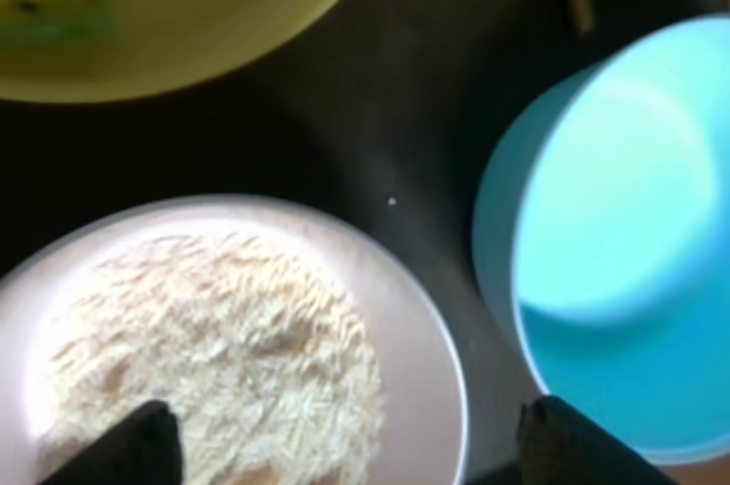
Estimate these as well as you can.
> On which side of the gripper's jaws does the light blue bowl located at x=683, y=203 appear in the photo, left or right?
Right.
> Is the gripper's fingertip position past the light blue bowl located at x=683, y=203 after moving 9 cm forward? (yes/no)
No.
